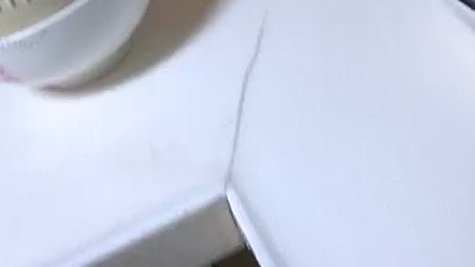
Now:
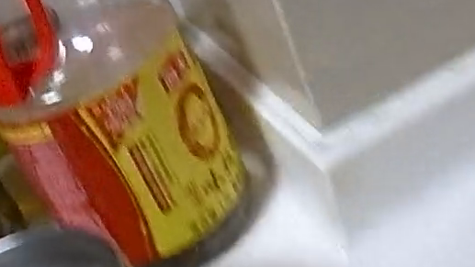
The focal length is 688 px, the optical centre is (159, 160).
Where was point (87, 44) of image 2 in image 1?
out of view
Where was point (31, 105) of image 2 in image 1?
out of view
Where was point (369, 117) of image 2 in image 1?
out of view
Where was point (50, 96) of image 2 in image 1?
out of view
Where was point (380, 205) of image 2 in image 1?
out of view
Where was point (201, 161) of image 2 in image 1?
out of view
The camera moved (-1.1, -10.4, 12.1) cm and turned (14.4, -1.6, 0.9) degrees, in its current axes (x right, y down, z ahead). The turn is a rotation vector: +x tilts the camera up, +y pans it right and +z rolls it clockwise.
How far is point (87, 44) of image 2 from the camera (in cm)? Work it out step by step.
Same point in image 1: out of view, so can't triangulate
Depth ≈ 31.8 cm
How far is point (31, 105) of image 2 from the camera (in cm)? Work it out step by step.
Same point in image 1: out of view, so can't triangulate
Depth ≈ 32.3 cm
